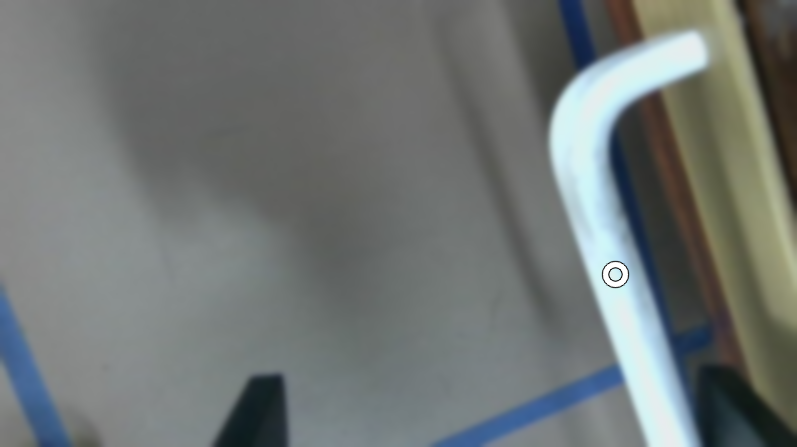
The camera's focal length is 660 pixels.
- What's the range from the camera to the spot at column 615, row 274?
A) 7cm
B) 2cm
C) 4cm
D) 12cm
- D)
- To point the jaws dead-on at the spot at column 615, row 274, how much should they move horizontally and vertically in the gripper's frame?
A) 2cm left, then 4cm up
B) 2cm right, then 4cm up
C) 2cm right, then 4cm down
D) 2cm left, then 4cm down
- B)
